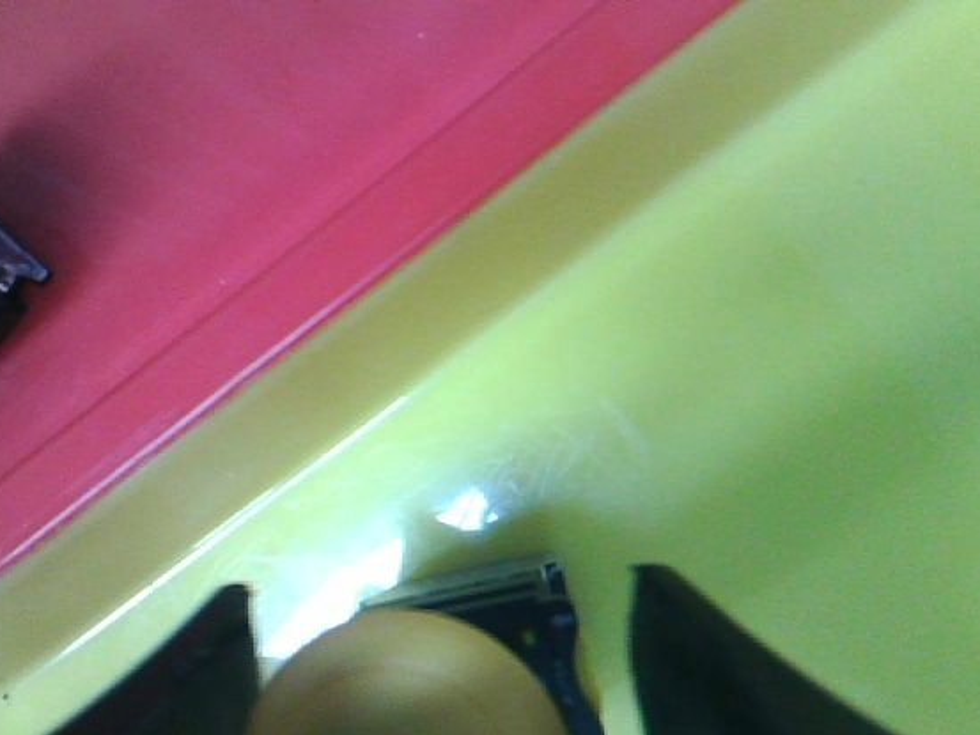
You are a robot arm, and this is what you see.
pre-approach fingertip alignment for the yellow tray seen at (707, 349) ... Right 5 centimetres and up 2 centimetres.
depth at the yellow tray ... 17 centimetres.
